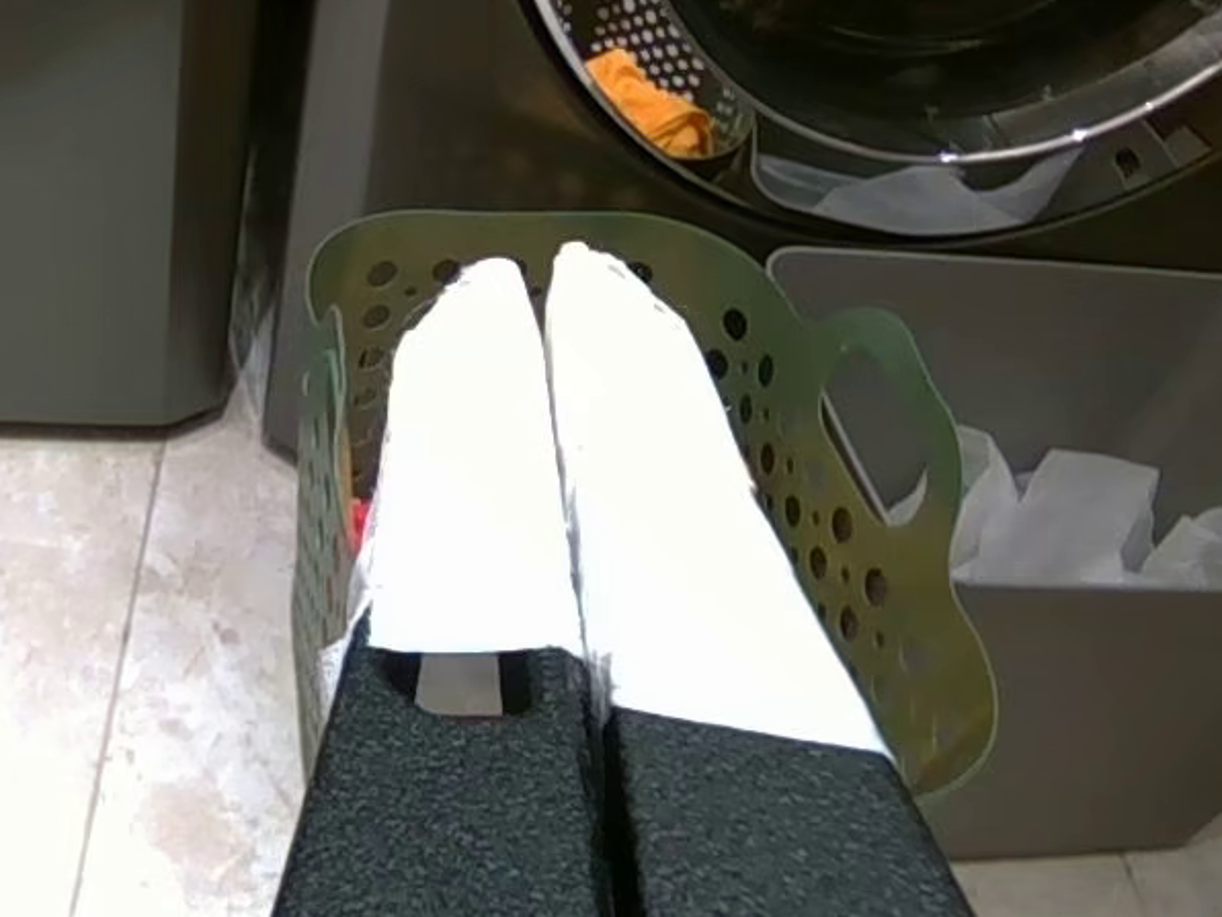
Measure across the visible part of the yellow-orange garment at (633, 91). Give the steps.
Physical span: about 9.5 cm
Opposite edges: (591, 57), (709, 152)
Apparent span = sqrt((709 - 591)^2 + (152 - 57)^2) = 151 px
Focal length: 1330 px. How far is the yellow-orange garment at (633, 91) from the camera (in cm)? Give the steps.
Depth = focal length * physical span / apparent span = 1330 * 9.5 / 151 = 83.7 cm
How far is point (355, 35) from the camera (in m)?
0.780
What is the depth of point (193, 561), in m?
0.932
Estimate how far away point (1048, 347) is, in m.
0.886
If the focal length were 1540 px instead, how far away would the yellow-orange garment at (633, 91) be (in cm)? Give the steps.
Depth = focal length * physical span / apparent span = 1540 * 9.5 / 151 = 96.9 cm
